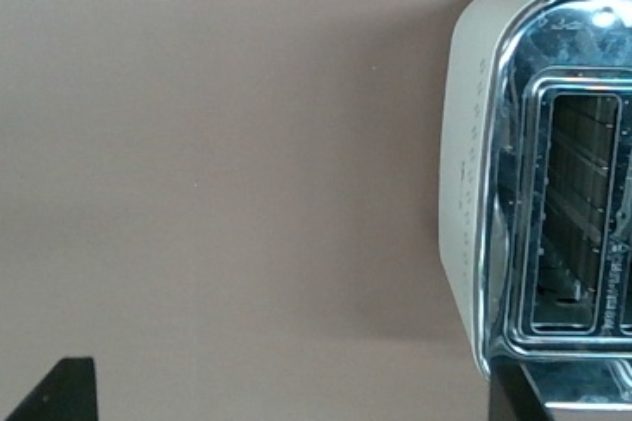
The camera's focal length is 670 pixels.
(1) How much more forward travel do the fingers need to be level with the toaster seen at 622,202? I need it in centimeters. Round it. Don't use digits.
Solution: twenty-one centimetres
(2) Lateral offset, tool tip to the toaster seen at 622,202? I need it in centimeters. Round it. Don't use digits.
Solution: right: seventeen centimetres
